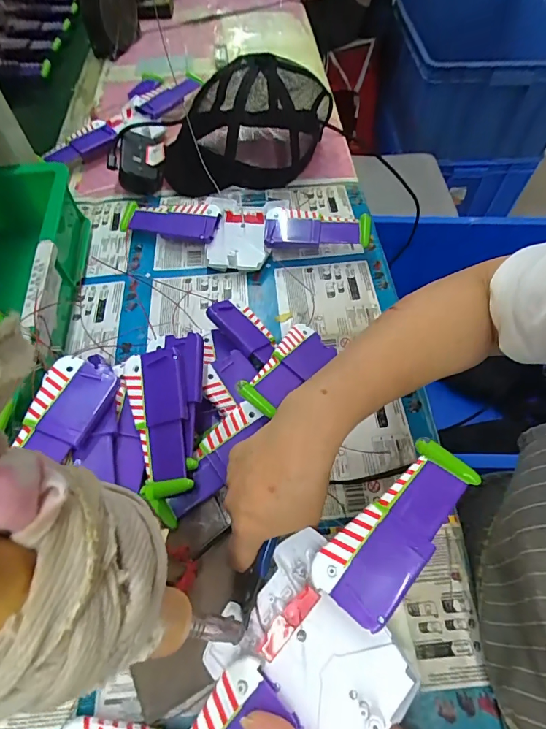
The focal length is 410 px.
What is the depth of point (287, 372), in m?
0.371
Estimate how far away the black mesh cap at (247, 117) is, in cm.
53.9
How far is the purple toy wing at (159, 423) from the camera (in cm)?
33.5
